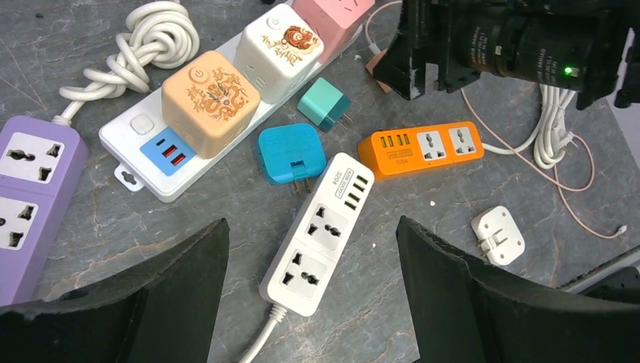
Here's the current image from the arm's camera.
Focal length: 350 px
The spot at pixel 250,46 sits 28.8 cm from the camera.
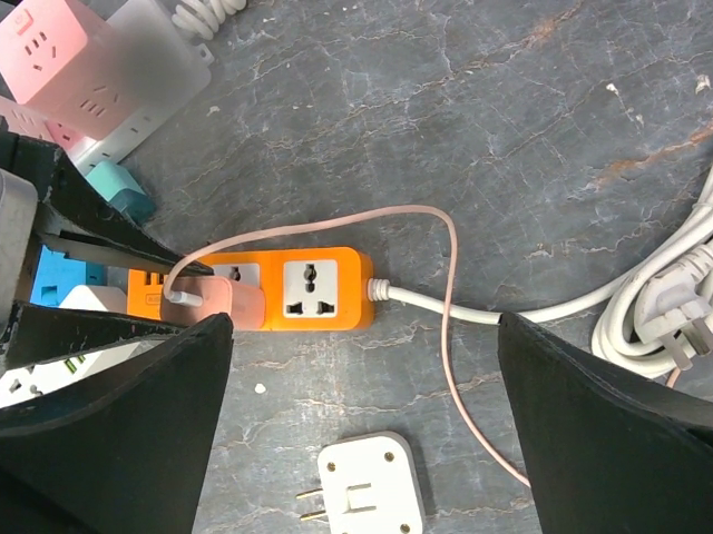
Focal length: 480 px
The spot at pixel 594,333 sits 26.1 cm from the camera.
